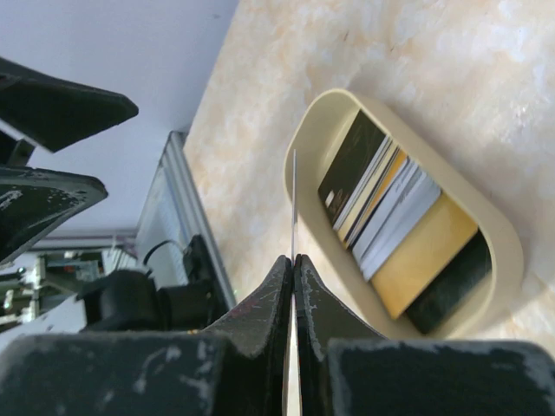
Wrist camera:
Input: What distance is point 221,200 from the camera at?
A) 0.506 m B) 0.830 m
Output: A) 0.506 m
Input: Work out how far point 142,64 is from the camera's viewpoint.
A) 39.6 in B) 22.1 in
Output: B) 22.1 in
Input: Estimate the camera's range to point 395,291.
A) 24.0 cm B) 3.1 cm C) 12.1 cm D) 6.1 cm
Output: A) 24.0 cm
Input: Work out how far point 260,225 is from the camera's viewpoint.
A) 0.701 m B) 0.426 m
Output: B) 0.426 m
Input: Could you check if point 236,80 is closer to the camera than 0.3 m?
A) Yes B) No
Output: B) No
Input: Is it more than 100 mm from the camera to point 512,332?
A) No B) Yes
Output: B) Yes
